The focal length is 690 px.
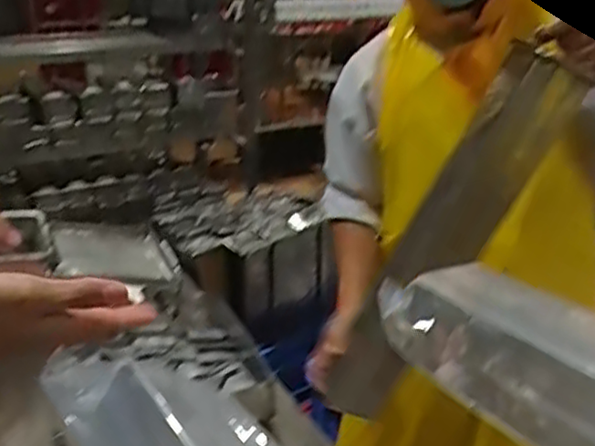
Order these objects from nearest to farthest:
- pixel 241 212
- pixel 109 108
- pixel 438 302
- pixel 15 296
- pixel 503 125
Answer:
1. pixel 15 296
2. pixel 438 302
3. pixel 503 125
4. pixel 241 212
5. pixel 109 108

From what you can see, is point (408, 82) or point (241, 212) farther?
point (241, 212)

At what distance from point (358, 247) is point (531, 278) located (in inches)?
12.41

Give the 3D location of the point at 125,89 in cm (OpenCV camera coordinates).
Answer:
(-60.6, -46.9, 240.1)

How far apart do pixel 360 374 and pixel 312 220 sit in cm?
107.3

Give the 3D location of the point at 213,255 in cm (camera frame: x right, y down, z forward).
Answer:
(-23.9, 9.4, 196.3)

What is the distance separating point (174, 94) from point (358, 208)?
1.532m

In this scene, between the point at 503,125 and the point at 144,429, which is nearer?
the point at 144,429

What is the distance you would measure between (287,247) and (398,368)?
0.981 metres

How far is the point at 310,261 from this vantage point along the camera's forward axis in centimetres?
213.9

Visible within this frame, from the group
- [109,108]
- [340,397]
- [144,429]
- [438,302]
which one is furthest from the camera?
[109,108]

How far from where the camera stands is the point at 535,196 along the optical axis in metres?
1.096

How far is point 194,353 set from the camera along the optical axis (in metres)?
1.503

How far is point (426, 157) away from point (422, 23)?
0.226m

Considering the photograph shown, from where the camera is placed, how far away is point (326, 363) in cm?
113.9

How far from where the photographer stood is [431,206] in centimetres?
106.2

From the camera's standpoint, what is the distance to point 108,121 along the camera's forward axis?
2.448m

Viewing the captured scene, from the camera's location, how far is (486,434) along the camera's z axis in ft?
4.251

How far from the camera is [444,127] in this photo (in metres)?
1.199

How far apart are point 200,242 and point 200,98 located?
930mm

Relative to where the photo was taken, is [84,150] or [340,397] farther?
[84,150]

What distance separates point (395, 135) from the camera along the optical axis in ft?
3.981

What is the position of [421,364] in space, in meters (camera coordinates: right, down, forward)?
(0.105, 0.120, 0.591)
